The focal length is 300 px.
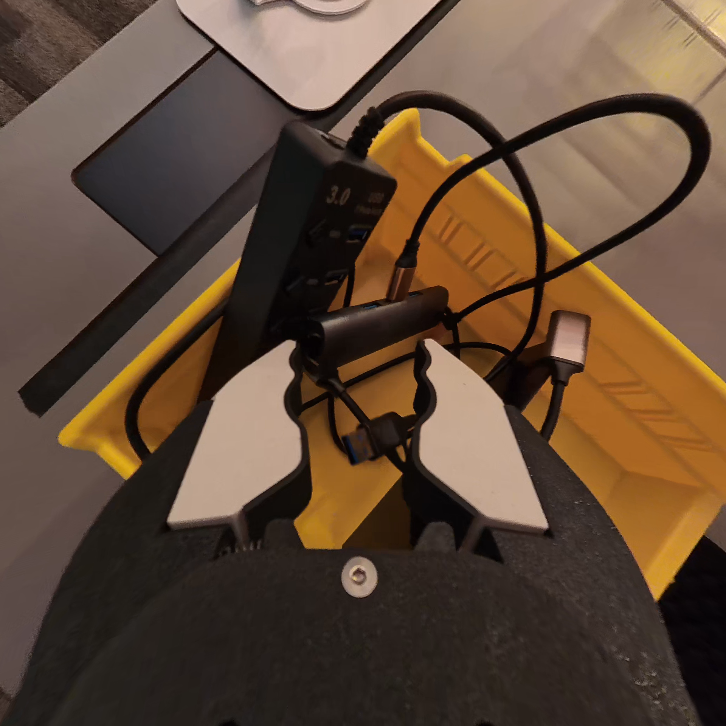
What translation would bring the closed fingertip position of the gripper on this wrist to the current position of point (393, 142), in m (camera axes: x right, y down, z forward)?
(0.016, -0.100, 0.007)

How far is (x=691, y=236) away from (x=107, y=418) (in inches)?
17.28

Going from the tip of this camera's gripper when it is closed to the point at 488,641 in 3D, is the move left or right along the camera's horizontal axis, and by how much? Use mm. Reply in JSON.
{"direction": "right", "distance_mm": 19}

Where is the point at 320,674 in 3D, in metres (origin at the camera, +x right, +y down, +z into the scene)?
(-0.006, 0.041, 0.040)

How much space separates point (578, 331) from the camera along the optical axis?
15.7 cm

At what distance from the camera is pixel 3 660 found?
0.197 meters

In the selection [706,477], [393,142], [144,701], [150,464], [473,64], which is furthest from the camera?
[473,64]

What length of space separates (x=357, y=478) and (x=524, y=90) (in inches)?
14.19

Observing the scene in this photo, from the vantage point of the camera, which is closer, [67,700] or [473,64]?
[67,700]

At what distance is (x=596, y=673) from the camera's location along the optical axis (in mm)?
40

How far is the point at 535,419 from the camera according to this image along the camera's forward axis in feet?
0.781

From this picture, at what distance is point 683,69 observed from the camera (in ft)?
0.929

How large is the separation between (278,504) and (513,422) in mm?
65

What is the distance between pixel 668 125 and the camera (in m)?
0.276

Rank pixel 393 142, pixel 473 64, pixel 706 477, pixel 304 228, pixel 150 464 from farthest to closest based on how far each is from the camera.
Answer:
1. pixel 473 64
2. pixel 706 477
3. pixel 393 142
4. pixel 304 228
5. pixel 150 464

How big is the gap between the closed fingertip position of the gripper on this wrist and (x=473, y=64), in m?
0.301

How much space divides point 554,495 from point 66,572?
0.309 feet

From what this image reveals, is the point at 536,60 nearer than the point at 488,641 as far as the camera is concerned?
No

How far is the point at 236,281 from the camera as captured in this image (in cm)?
12.7

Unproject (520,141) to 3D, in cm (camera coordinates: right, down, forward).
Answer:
(5.7, -8.0, 11.1)

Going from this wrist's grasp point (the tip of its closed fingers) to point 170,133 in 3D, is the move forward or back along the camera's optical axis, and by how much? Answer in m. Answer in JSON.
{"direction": "forward", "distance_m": 0.099}

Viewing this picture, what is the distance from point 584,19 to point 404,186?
0.968 ft

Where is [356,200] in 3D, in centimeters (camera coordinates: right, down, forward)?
(-0.3, -5.9, 11.0)

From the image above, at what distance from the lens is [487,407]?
90mm

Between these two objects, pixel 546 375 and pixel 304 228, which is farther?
pixel 546 375

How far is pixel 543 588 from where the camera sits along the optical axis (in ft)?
0.170

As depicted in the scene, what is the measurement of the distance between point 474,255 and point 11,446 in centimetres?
33.5
